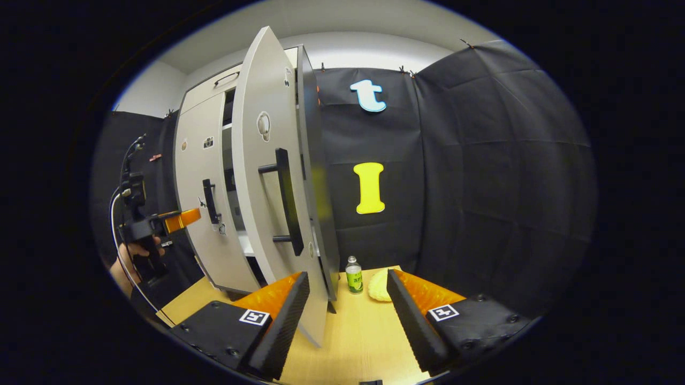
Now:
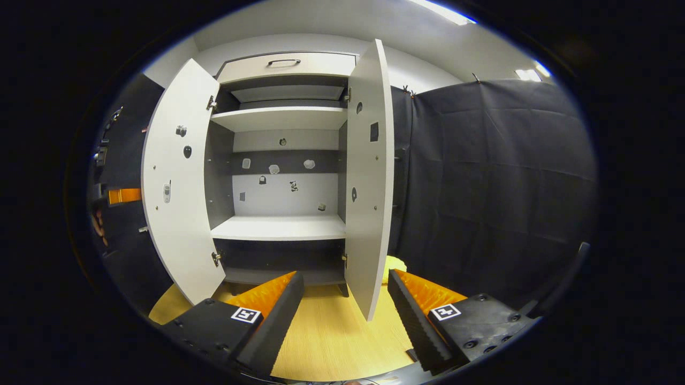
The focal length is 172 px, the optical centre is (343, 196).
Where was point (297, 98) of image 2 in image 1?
hidden
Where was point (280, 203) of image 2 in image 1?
hidden
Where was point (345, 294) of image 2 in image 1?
[333, 310]
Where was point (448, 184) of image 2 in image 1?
[470, 173]
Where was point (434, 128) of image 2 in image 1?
[443, 106]
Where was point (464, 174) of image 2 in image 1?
[487, 158]
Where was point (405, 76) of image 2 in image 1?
[401, 57]
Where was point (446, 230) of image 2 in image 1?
[473, 231]
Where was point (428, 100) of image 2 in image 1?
[430, 76]
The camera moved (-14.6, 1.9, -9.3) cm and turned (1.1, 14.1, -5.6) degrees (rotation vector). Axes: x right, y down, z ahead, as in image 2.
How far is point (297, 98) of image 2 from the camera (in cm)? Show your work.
In image 1: hidden, so can't triangulate
Depth by eye ≈ 51.6 cm
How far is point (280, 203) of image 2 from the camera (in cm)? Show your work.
In image 1: hidden, so can't triangulate
Depth by eye ≈ 55.0 cm
